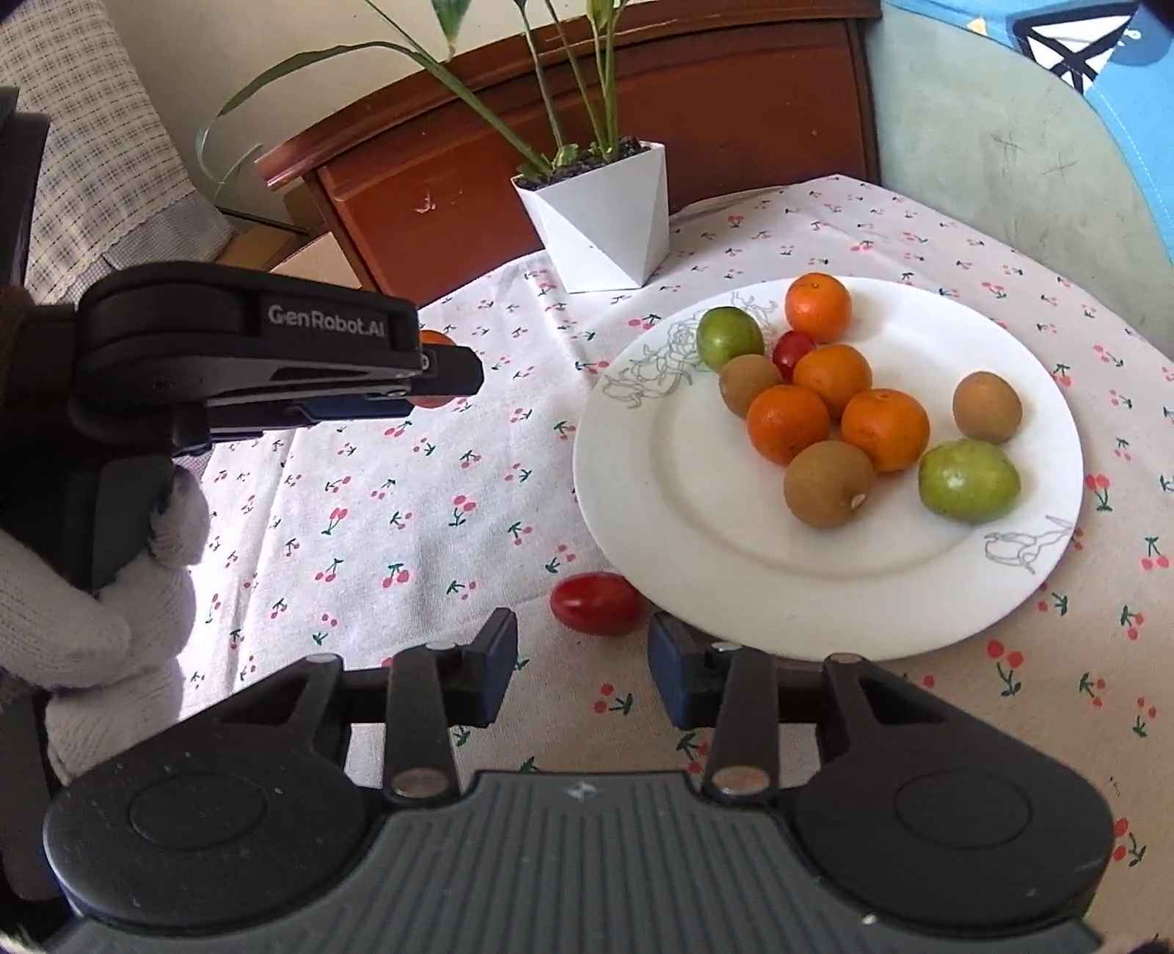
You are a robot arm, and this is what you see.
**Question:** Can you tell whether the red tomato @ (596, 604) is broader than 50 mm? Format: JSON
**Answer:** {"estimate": false}

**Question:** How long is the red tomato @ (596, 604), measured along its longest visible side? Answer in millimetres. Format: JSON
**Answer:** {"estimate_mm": 29}

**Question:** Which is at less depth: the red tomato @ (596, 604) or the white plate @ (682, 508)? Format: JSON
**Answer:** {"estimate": "red tomato"}

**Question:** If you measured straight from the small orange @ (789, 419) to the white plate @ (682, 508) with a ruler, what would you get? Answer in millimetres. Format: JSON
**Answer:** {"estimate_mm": 50}

